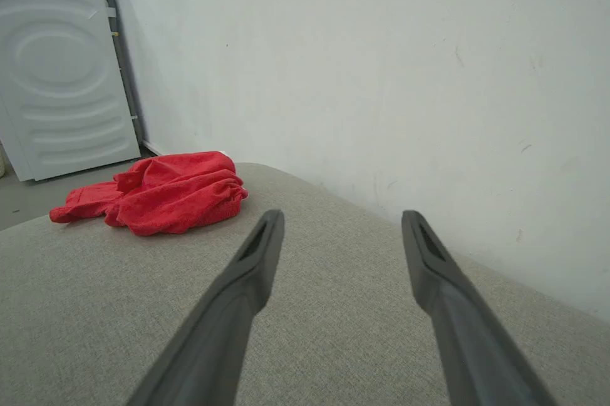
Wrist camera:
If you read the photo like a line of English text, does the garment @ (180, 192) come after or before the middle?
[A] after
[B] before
[B]
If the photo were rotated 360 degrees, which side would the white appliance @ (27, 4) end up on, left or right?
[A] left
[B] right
[A]
